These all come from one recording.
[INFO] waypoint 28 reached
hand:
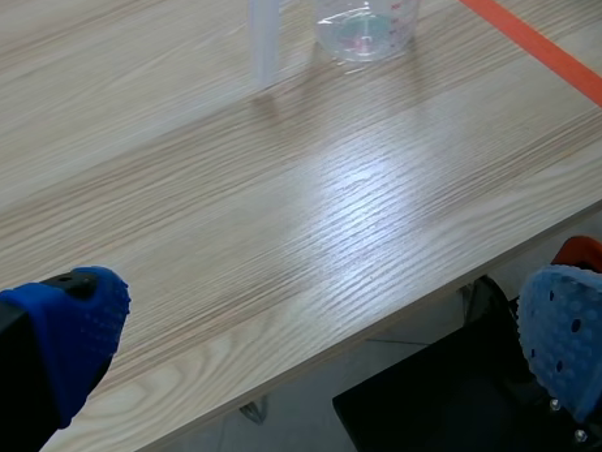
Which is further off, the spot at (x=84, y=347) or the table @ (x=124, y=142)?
table @ (x=124, y=142)
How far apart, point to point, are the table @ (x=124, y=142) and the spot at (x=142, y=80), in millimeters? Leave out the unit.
67
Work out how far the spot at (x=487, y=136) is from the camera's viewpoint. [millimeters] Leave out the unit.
339
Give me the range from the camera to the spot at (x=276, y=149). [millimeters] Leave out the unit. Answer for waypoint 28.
352
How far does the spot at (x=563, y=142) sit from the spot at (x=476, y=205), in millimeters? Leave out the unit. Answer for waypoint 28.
75
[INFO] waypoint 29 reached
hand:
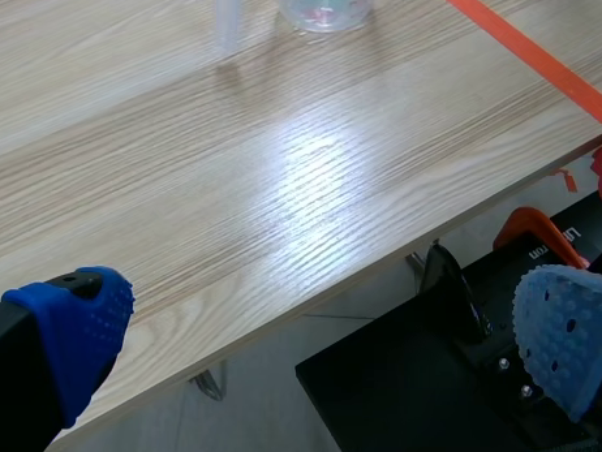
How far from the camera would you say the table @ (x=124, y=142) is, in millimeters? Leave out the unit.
347
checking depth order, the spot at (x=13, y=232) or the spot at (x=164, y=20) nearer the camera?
spot at (x=13, y=232)
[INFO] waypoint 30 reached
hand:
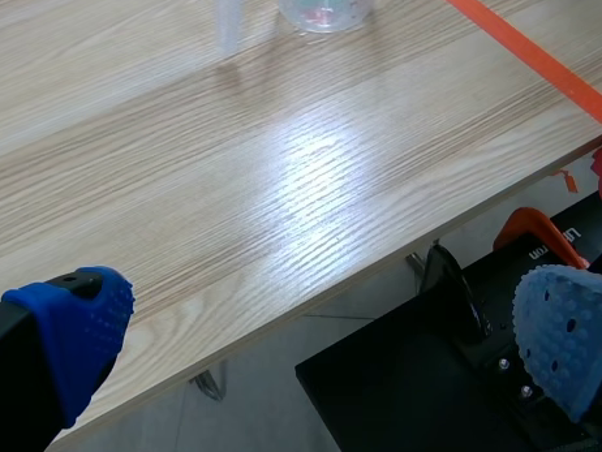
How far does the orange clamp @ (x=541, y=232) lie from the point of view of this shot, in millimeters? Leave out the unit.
538
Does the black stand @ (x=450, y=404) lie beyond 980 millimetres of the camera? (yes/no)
no
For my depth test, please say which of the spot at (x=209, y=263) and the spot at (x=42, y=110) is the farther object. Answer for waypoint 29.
spot at (x=42, y=110)
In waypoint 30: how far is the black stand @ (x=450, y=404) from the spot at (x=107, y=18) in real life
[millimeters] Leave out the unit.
446
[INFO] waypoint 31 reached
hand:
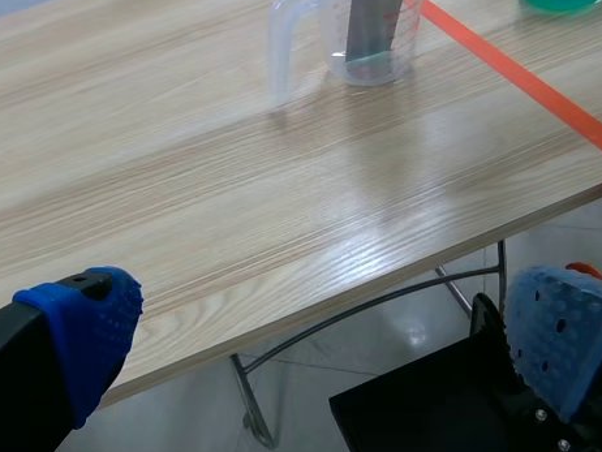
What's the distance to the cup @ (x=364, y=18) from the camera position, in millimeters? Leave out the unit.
394
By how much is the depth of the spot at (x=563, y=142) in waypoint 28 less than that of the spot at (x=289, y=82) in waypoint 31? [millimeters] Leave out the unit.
141
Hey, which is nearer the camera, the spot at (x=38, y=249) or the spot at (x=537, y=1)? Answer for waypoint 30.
spot at (x=38, y=249)
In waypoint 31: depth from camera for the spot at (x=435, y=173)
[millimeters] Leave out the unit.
371
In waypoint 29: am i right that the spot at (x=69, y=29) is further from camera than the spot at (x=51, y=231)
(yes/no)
yes
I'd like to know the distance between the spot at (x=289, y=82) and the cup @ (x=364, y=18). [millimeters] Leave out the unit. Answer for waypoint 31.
99
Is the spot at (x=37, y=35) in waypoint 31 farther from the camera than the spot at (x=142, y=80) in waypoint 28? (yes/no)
yes
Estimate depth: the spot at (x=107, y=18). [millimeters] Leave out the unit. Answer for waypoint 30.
422
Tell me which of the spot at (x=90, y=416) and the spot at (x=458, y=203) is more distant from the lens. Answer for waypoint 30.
spot at (x=458, y=203)
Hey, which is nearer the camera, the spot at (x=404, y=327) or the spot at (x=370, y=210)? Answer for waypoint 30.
spot at (x=370, y=210)
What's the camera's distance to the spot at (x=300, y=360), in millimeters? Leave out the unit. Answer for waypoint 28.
265
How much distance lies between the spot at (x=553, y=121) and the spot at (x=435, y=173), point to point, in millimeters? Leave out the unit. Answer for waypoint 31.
102
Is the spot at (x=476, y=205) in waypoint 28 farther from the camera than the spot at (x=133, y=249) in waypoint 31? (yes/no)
no
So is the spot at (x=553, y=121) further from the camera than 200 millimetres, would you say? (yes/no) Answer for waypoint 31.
yes
